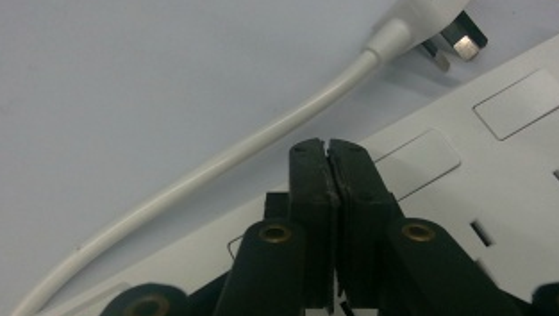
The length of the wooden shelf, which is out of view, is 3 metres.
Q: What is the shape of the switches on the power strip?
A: Rectangular
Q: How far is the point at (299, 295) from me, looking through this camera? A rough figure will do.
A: It's 57 millimetres away.
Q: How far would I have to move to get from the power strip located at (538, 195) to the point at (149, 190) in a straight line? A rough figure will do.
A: Roughly 129 millimetres in a straight line.
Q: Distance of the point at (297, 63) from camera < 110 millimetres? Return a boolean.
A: False
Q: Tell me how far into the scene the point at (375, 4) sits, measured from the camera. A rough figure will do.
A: About 170 millimetres.
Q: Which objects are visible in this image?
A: Cord with plug, power strip, gripper
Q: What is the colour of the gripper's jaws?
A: Black
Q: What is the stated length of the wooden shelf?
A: The stated length of the wooden shelf is 3 metres.
